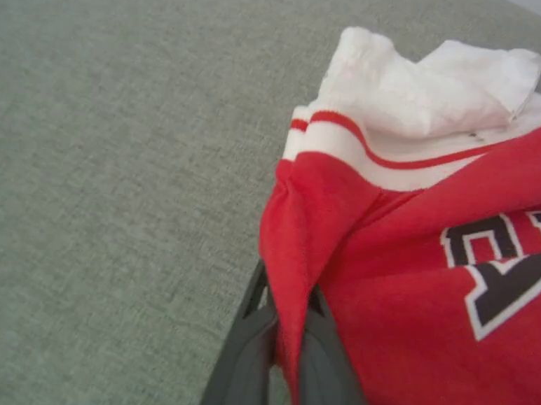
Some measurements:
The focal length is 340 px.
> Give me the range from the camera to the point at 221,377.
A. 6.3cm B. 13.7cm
A. 6.3cm
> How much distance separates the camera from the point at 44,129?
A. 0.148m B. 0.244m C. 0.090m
A. 0.148m
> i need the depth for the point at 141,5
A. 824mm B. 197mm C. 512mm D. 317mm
B. 197mm
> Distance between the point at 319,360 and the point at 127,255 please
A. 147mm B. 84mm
B. 84mm
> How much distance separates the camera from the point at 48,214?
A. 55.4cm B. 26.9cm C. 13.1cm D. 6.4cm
C. 13.1cm
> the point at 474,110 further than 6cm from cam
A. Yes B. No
A. Yes
